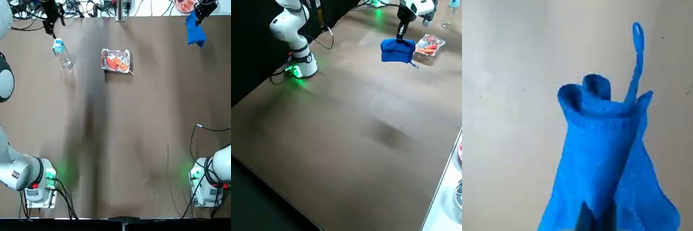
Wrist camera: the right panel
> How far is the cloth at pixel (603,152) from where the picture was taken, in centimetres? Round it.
15 centimetres
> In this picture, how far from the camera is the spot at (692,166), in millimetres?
481 millimetres
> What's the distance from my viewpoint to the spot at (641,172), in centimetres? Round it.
16 centimetres
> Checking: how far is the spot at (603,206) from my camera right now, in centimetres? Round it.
14 centimetres
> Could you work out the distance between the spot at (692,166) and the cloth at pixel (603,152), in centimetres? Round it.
39 centimetres
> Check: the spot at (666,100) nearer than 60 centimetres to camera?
Yes
